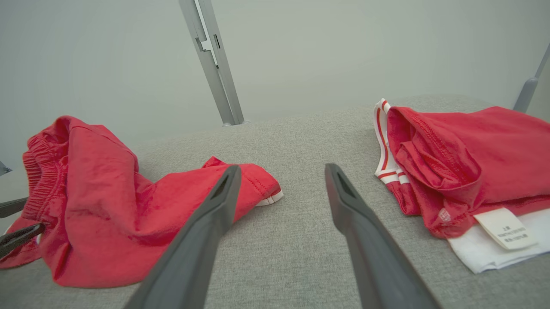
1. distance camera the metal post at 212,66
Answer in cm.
62.3 centimeters
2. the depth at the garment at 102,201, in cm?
17.9 centimeters
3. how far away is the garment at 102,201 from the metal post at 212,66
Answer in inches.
21.1 inches
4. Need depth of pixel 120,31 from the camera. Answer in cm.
57.0 centimeters
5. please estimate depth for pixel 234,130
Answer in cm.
38.1 centimeters
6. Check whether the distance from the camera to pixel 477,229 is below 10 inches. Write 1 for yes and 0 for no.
1
